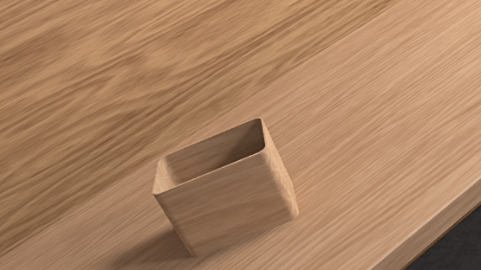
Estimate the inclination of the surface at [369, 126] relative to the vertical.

90 degrees

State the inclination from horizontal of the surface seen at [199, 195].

90 degrees

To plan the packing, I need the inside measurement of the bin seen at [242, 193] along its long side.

5.5 inches

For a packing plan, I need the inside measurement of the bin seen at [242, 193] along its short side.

3.6 inches

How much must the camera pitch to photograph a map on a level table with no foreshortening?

66 degrees

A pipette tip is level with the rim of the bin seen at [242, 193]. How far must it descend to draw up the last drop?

3.9 inches

